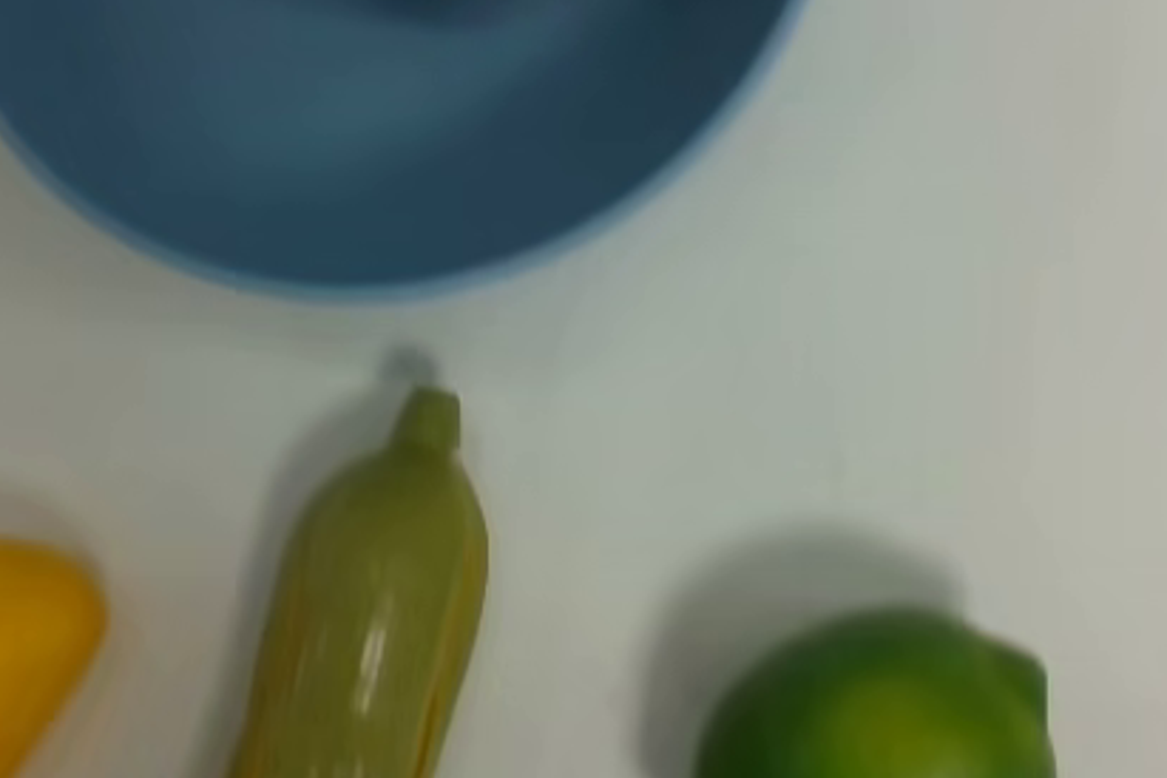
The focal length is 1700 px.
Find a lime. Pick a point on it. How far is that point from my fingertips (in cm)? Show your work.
Where the fingertips would meet: at (659, 671), depth ≈ 12.0 cm
Lime: at (873, 768), depth ≈ 34.7 cm
Ahead = object depth − fingertip depth = 34.7 − 12.0 = 22.7 cm
Right of the fingertips ≈ 5.2 cm
Down from the fingertips ≈ 7.7 cm
Straight-line distance = √(ahead² + right² + down²) = √(22.7² + 5.2² + 7.7²) = 24.5 cm
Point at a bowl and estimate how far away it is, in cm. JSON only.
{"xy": [288, 114], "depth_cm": 43.1}
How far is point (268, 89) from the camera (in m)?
0.43
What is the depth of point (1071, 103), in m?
0.41
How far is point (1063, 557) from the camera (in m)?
0.40
